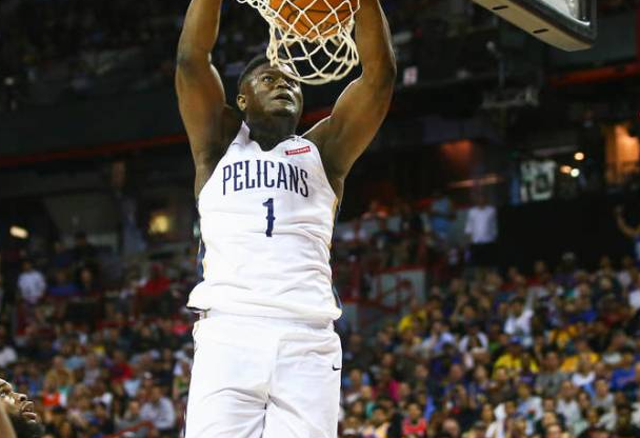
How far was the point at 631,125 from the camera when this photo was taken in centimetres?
2402

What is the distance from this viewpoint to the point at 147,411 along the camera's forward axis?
17.8 metres

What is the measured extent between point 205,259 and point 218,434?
769 mm

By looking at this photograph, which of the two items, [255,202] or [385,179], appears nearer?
[255,202]

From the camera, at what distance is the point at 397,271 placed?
2209 centimetres

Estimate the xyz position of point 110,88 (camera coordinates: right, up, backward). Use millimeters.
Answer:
(-3686, 2283, -25606)

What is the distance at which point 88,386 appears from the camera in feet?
62.2

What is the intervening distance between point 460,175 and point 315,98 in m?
3.16

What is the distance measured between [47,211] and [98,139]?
386cm

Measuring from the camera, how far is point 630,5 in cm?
2295

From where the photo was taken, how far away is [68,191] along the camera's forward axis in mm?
28499

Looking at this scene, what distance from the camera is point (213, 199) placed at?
5795mm

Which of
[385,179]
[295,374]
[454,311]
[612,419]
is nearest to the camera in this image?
[295,374]

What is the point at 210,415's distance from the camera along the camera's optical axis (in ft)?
17.9

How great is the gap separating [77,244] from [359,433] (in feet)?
37.2

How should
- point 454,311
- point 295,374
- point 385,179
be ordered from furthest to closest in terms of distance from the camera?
point 385,179, point 454,311, point 295,374

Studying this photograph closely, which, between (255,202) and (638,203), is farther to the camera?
(638,203)

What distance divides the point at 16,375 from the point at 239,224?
15428mm

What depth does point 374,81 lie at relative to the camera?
5955mm

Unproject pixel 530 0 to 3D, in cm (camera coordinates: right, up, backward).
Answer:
(93, 97, -651)

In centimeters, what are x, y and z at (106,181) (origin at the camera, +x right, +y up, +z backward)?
(-404, 71, -2768)

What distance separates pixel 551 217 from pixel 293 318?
1648 cm

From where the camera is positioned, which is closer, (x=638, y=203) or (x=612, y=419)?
(x=612, y=419)
